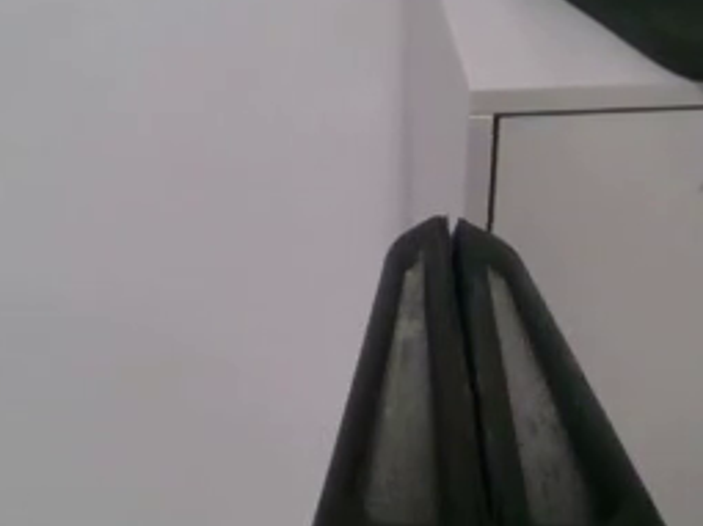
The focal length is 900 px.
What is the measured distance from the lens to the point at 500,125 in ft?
1.07

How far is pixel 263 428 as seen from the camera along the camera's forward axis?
31.51 inches

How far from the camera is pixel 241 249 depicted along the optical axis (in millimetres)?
693

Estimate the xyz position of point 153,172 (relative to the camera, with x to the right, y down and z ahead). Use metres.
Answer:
(-0.143, -0.065, 0.655)

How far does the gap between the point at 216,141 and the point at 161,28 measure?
87 millimetres

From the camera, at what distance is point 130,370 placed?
757mm

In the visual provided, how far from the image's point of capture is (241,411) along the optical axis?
0.79m

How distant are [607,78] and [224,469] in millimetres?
606

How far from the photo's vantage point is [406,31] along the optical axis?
59.9 cm

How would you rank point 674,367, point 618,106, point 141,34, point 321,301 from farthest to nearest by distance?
point 321,301 → point 141,34 → point 674,367 → point 618,106

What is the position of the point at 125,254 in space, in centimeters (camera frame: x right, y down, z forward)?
(-17.3, -0.6, 69.3)

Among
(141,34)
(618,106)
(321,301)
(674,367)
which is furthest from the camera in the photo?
(321,301)

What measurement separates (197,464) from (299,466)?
0.09 meters

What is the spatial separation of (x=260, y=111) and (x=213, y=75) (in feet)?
0.13

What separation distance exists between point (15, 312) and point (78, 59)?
0.732 feet

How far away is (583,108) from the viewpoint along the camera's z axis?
32.5cm

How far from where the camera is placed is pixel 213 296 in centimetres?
71.6

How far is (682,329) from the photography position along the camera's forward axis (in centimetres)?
39.1

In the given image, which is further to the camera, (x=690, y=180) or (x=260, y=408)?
(x=260, y=408)

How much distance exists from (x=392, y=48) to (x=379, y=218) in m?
0.13

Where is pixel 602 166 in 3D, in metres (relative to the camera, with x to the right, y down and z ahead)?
(0.094, -0.036, 0.339)

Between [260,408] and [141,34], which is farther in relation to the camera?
[260,408]

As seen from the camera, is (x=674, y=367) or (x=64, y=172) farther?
(x=64, y=172)
